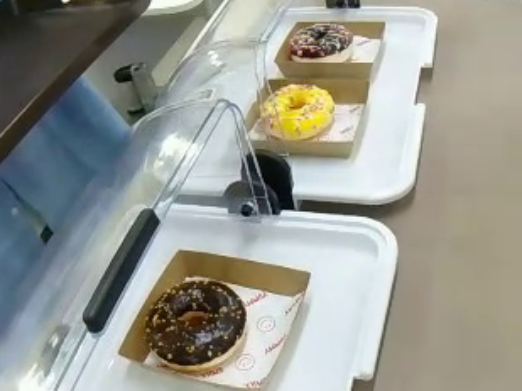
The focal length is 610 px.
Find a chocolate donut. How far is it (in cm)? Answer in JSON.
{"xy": [196, 320], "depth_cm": 54.4}
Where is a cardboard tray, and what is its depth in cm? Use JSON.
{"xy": [350, 70], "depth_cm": 79.4}
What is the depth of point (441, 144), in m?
0.704
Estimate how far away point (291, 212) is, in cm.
62.5
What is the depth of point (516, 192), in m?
0.639
